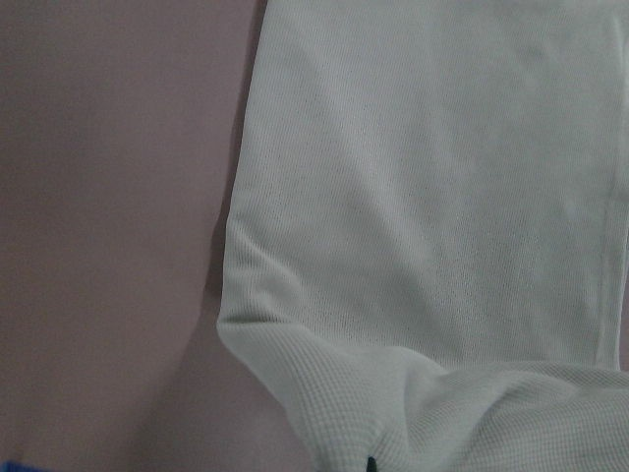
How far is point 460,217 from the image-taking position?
348 mm

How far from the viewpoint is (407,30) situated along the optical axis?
1.137ft

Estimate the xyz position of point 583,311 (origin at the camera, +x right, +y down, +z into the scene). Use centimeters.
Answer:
(22.0, 5.9, 37.4)

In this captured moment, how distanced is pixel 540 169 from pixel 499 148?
4.1cm

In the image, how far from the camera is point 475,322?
33.1cm

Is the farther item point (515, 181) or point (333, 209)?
point (515, 181)

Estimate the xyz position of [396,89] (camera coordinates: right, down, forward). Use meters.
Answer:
(0.061, -0.112, 0.343)

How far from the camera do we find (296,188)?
309mm

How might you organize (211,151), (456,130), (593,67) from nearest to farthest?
(211,151), (456,130), (593,67)

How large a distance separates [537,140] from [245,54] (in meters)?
0.244

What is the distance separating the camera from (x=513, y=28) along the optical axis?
379 millimetres

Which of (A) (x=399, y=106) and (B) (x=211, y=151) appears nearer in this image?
(B) (x=211, y=151)

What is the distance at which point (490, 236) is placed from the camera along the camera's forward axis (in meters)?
0.354

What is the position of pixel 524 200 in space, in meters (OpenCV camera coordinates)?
(0.169, -0.031, 0.368)

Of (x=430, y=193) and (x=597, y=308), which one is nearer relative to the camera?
(x=430, y=193)

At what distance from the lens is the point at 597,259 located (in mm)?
385

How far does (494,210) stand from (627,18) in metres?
0.237

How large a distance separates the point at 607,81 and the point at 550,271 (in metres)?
0.183

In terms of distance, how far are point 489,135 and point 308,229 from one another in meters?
0.173

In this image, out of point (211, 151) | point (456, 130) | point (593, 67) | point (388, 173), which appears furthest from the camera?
point (593, 67)

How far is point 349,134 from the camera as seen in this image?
1.065 feet

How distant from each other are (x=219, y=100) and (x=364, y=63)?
11.0 cm

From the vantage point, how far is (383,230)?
0.320 meters
